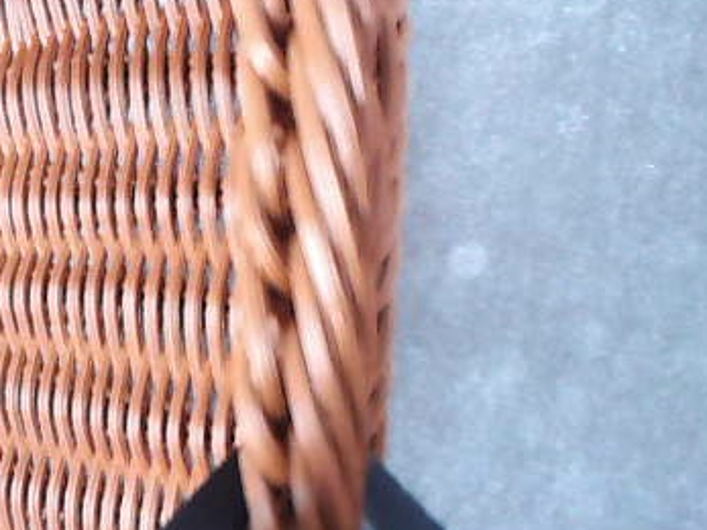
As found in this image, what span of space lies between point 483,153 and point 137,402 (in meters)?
0.136

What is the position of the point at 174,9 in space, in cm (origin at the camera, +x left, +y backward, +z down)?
(3.6, -18.5, -5.2)

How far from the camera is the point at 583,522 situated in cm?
23.4

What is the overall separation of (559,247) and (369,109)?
165 millimetres

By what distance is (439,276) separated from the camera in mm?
266

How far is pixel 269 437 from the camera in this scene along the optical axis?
0.317 ft

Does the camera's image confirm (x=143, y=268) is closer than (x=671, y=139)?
Yes

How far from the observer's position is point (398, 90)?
0.385 ft

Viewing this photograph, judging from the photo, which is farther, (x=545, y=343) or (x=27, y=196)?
(x=545, y=343)

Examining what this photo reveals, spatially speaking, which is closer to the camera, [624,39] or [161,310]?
[161,310]

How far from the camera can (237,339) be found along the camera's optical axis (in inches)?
3.89

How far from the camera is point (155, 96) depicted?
0.185m

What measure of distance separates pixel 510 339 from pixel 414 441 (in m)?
0.039

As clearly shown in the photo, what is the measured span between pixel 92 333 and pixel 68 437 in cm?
2.2

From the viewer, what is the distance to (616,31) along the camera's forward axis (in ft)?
0.868

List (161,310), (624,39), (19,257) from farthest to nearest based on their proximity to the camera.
1. (624,39)
2. (19,257)
3. (161,310)

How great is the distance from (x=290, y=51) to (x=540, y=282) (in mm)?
169

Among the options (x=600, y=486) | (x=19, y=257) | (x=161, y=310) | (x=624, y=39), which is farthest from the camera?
(x=624, y=39)

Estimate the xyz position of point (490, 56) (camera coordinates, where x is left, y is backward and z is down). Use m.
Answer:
(-0.041, -0.278, -0.062)

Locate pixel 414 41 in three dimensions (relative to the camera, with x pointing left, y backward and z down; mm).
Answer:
(-19, -288, -70)

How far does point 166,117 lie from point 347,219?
0.320 ft

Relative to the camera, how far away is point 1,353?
0.668 ft

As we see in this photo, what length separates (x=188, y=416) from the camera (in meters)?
0.173
